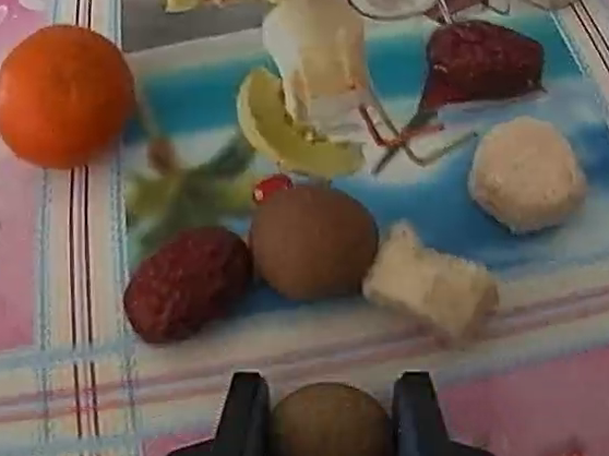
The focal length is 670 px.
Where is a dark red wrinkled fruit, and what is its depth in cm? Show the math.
Position in the image: (202, 270)
Opposite edges: (128, 320), (246, 246)
Span in the image = √((246 − 128)² + (320 − 246)²) = 139 px
Actual span ≈ 2.7 cm
Distance = focal length × actual span / span in the image = 670 × 2.7 / 139 = 13.0 cm
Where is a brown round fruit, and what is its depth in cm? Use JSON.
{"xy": [330, 432], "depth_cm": 10.4}
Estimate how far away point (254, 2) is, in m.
0.181
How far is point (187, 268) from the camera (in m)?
0.126
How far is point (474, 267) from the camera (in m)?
0.121
